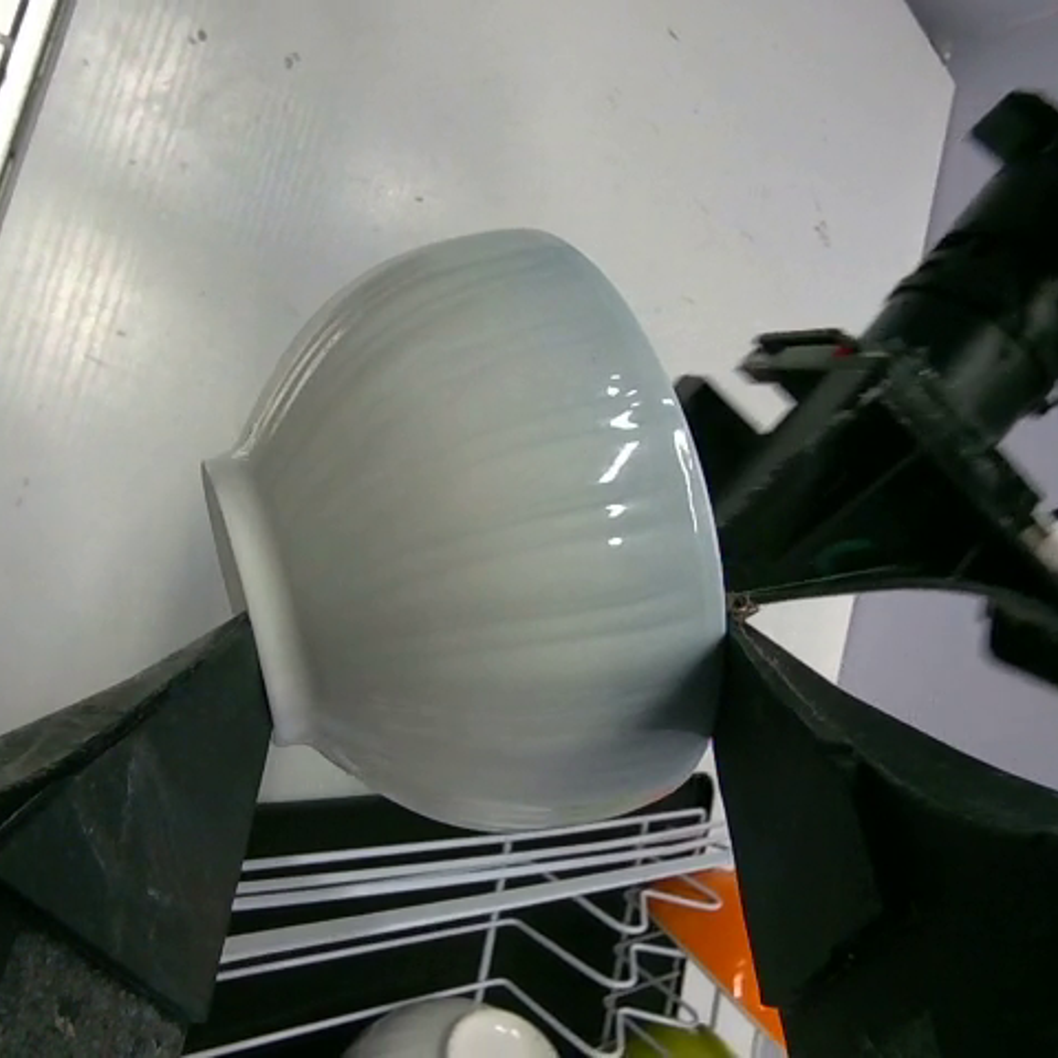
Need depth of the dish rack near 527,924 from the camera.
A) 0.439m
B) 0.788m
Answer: A)
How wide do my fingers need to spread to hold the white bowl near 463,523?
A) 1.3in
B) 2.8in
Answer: B)
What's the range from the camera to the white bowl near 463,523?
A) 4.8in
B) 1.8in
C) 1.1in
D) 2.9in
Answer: A)
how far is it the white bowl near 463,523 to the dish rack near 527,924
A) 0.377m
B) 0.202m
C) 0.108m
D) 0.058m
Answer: A)
